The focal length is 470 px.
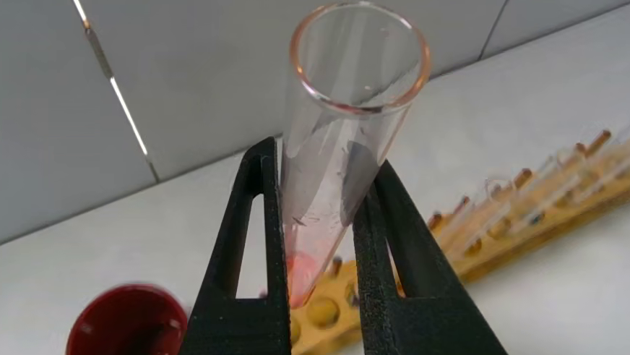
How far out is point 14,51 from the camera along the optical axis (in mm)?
281

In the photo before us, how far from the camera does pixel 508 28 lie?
54.0 centimetres

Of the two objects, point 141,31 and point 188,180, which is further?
point 188,180

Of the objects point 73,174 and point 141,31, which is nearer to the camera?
point 141,31

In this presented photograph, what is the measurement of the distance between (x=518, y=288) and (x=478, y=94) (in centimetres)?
22.7

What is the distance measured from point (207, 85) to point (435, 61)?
0.878 feet

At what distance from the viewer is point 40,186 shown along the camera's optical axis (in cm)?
39.2

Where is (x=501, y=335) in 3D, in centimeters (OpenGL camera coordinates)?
(15.3, -13.1, -40.1)

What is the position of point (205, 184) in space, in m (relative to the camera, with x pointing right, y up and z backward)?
(-0.113, -0.007, -0.472)

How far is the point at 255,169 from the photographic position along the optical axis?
12.0cm

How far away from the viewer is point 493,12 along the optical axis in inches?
19.58

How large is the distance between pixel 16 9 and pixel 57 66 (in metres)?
0.05

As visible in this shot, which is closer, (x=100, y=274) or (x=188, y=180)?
(x=100, y=274)

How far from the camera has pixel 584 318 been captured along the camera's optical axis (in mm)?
412

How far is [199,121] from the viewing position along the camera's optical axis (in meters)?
0.42

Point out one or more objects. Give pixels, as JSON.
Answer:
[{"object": "tube", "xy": [352, 94]}]

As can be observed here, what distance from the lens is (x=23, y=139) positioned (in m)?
0.34

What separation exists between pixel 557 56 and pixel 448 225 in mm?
342
